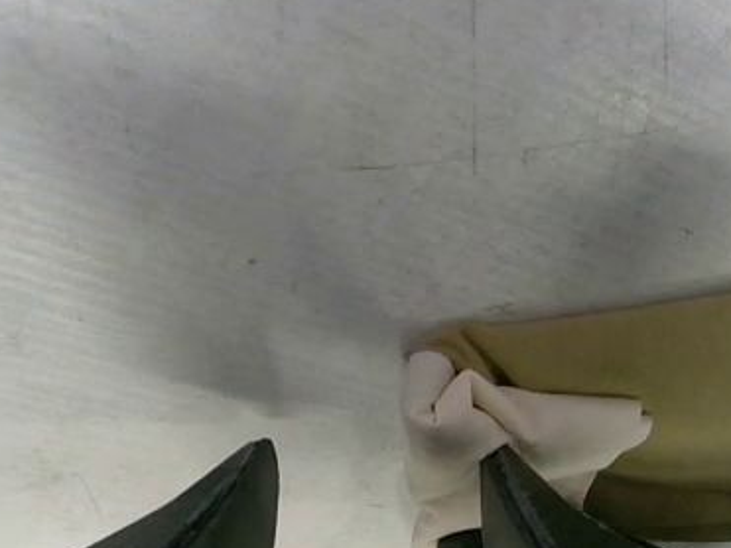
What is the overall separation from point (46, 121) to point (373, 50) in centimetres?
4.6

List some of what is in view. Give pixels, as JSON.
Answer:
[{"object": "paler band", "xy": [515, 420]}]

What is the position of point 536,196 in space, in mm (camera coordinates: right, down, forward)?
(28, -12, 125)

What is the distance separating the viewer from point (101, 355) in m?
0.145

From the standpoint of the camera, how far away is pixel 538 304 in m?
0.142

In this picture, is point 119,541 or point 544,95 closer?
point 119,541

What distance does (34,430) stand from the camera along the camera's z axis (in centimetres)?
15.9

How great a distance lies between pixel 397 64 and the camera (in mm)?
109

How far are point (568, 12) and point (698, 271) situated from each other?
0.058 m

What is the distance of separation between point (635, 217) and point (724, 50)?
30mm

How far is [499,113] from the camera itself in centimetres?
11.5

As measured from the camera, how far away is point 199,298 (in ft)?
0.448

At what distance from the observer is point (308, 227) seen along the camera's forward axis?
5.01 inches

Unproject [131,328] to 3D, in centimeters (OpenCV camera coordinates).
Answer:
(-4.2, 1.0, 14.1)

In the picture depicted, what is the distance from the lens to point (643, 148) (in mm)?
120

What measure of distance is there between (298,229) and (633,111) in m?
0.054

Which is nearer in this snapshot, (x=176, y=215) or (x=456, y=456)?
(x=176, y=215)
